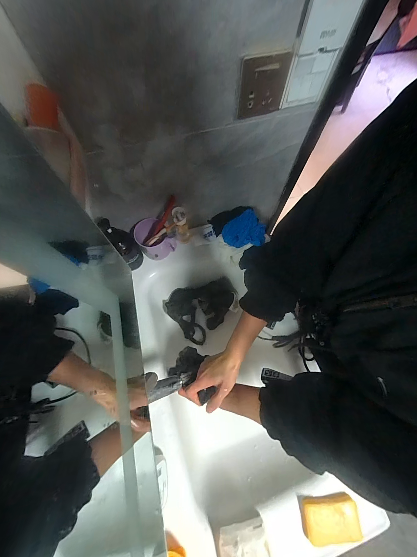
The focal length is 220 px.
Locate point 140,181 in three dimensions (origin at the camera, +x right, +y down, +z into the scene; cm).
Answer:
(-16.0, -23.2, 51.8)

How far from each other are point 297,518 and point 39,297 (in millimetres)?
759

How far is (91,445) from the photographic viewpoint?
1.355 ft

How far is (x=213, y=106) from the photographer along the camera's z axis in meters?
0.382

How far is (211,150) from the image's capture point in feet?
1.539

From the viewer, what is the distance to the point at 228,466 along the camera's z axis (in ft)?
1.822

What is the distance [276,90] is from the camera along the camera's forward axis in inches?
14.80

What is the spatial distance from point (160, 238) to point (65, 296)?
0.303 m

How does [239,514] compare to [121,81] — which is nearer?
[121,81]

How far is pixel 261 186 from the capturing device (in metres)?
0.609

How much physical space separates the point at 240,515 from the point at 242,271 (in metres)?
0.559

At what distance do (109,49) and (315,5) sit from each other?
29.9cm

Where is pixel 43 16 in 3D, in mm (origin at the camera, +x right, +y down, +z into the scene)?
(-190, -302, 251)

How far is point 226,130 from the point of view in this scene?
42.5 cm

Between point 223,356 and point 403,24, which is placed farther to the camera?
point 403,24

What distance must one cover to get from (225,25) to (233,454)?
0.846m

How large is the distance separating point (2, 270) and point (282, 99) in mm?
690

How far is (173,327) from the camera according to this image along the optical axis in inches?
28.72

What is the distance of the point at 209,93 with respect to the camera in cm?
36.2

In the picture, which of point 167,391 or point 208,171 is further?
point 208,171

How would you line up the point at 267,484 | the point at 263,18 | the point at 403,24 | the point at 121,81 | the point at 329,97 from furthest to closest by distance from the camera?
the point at 403,24
the point at 267,484
the point at 329,97
the point at 121,81
the point at 263,18

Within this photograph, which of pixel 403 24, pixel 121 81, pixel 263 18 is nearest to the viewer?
pixel 263 18

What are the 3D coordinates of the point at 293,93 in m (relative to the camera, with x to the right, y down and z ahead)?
(0.155, -0.339, 0.389)
